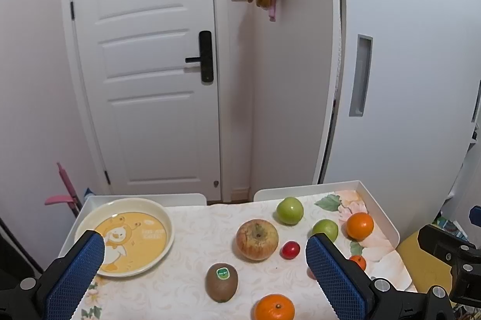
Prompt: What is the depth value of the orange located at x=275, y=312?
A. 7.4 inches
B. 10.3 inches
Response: B. 10.3 inches

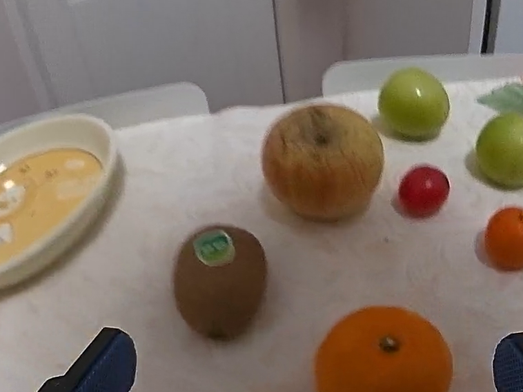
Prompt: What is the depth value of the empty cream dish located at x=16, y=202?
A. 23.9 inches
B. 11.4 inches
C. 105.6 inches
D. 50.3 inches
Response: B. 11.4 inches

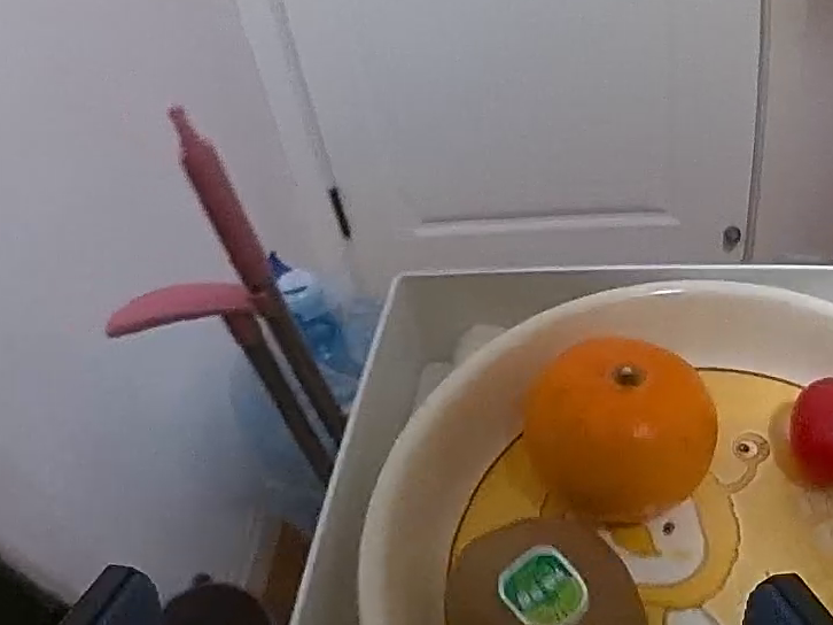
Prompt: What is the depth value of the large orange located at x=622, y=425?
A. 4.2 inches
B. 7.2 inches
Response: B. 7.2 inches

